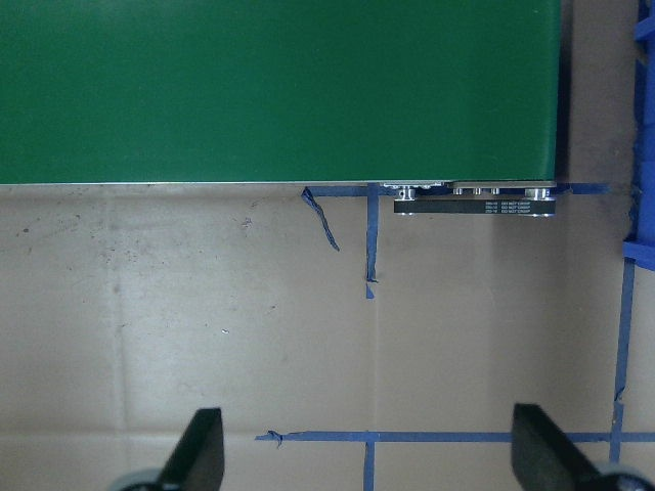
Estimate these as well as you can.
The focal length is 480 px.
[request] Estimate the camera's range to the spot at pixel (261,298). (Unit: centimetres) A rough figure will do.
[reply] 46
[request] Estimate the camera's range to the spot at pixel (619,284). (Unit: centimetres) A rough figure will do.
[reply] 44
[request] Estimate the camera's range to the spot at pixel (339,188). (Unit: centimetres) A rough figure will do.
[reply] 44
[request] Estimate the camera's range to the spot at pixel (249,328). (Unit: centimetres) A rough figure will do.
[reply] 46
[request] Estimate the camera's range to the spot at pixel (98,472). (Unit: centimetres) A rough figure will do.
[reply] 48
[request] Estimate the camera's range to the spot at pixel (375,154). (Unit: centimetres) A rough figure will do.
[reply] 37
